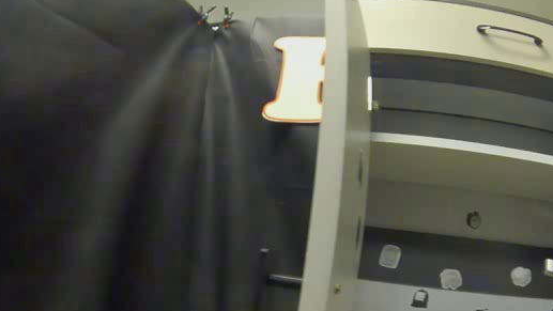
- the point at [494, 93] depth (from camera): 578 millimeters
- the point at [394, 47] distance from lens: 530 millimeters
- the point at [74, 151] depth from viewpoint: 560 millimeters
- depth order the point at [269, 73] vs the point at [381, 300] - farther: the point at [269, 73]
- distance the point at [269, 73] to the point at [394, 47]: 482 millimeters
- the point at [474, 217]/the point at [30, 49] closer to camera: the point at [30, 49]
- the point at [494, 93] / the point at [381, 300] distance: 552 millimeters
